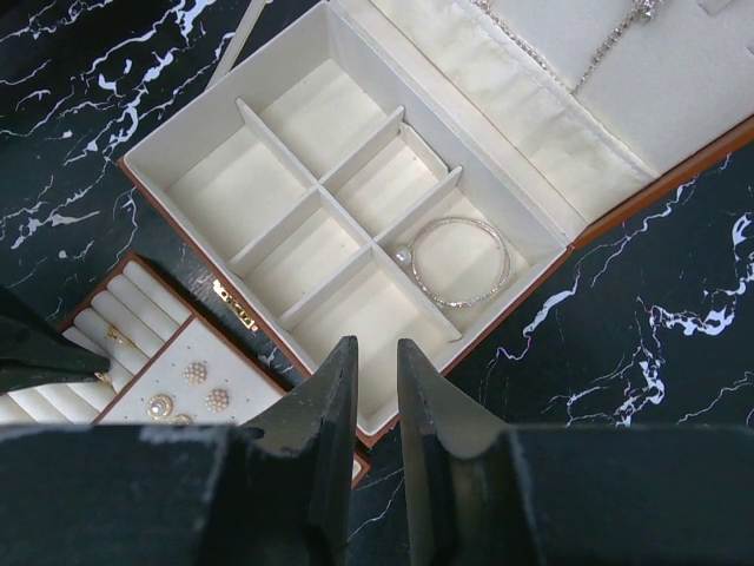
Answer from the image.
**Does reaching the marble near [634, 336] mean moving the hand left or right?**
Right.

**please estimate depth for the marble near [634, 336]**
33.7 cm.

